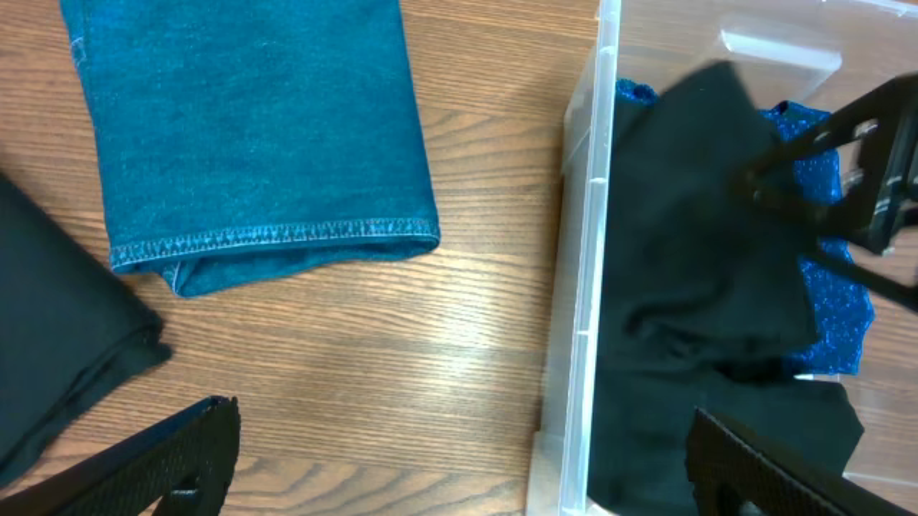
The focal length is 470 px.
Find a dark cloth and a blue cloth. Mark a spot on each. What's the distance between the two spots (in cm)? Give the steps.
Dark cloth: pixel (78, 327), depth ≈ 29.7 cm
Blue cloth: pixel (250, 93), depth ≈ 31.8 cm
Offset across the image ≈ 18.8 cm
Depth offset = 31.8 - 29.7 = 2.1 cm
Straight-line distance = √(offset across the image² + depth offset²) = √(18.8² + 2.1²) = 18.9 cm
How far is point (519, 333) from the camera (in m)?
0.36
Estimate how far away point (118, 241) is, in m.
0.29
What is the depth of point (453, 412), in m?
0.34
